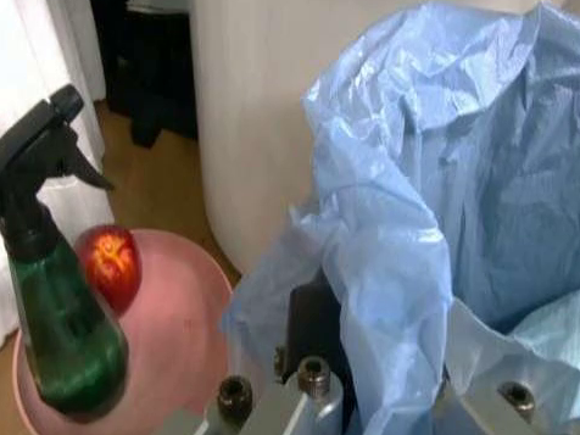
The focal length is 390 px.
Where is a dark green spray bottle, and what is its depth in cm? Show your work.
Position in the image: (73, 338)
Edge pixels: (0, 140), (126, 362)
Size in pixels = sqrt((126 - 0)**2 + (362 - 140)**2) = 255 px
Real size ~ 19.0 cm
Depth = focal length * real size / size in pixels = 390 * 19.0 / 255 = 29.1 cm
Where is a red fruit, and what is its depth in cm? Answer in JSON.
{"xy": [106, 250], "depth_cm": 38.0}
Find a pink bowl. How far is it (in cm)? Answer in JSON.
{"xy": [177, 366], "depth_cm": 41.2}
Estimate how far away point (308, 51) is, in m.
0.287
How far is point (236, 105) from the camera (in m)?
0.353
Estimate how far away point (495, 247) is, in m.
0.198
